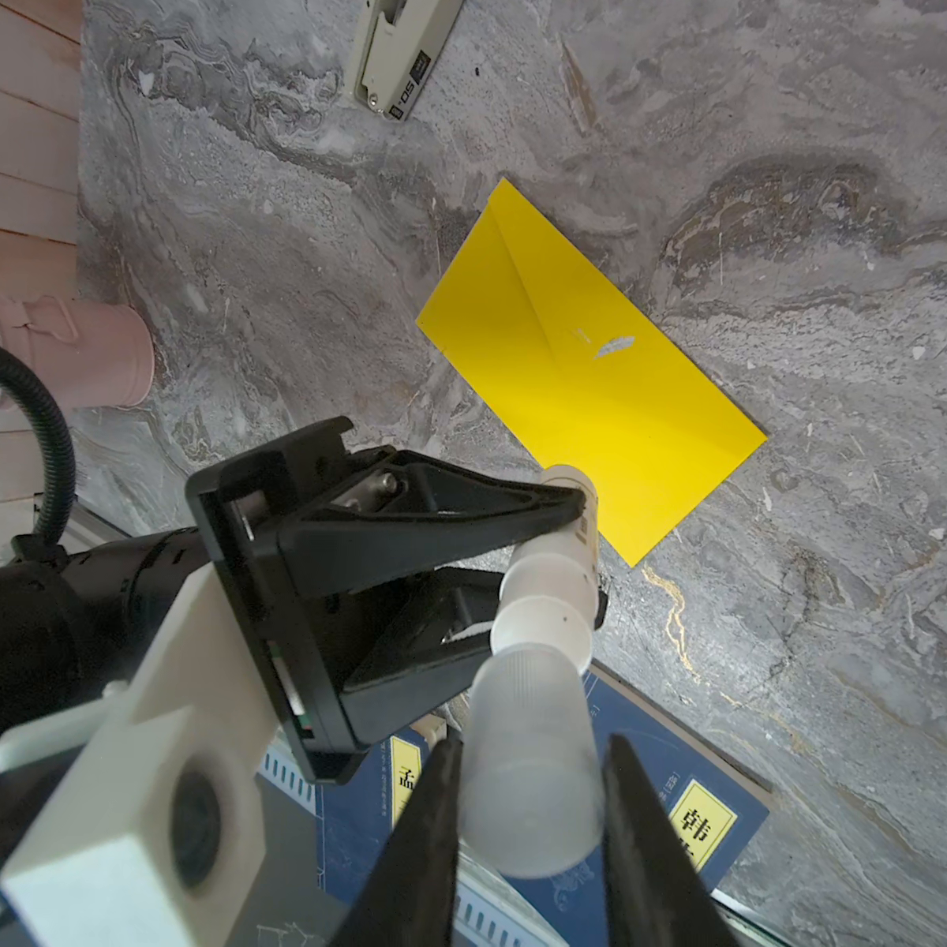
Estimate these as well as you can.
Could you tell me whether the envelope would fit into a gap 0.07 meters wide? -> no
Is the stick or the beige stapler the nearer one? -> stick
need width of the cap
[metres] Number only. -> 0.021
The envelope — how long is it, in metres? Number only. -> 0.219
